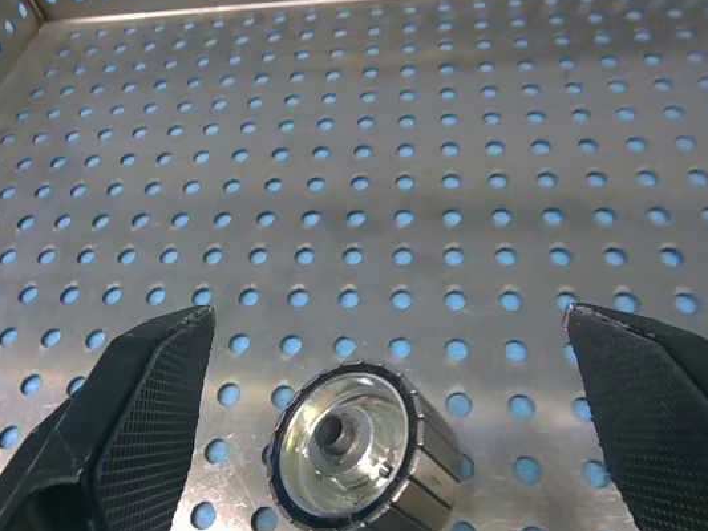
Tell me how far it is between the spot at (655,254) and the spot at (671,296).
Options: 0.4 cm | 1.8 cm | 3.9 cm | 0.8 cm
1.8 cm

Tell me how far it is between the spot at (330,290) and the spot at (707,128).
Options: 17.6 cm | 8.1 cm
17.6 cm

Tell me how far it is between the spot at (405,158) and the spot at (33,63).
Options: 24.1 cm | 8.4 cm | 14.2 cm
24.1 cm

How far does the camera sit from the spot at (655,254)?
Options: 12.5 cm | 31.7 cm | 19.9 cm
19.9 cm

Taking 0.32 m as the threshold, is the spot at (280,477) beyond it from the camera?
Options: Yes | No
No

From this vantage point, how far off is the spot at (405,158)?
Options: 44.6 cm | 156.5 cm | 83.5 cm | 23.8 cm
23.8 cm

